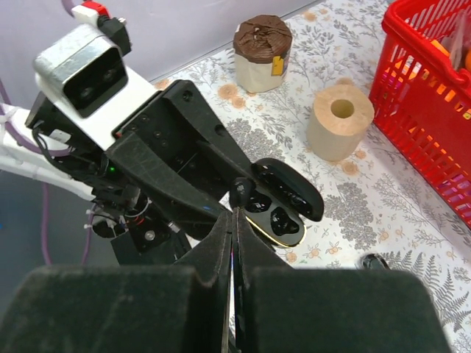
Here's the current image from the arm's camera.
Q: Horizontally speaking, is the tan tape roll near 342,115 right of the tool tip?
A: Yep.
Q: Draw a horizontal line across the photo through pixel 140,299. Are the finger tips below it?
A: Nope.
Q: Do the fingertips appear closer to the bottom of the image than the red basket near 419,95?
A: Yep.
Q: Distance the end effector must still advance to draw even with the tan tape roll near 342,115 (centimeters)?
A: 34.8 centimeters.
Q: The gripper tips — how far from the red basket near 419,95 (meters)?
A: 0.434 meters.
